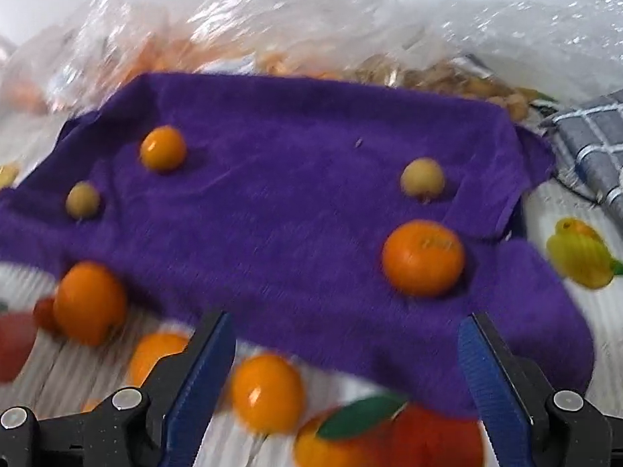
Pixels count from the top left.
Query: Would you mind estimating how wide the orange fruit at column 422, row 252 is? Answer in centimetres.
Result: 4.2
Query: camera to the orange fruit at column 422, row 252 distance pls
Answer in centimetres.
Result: 19.9
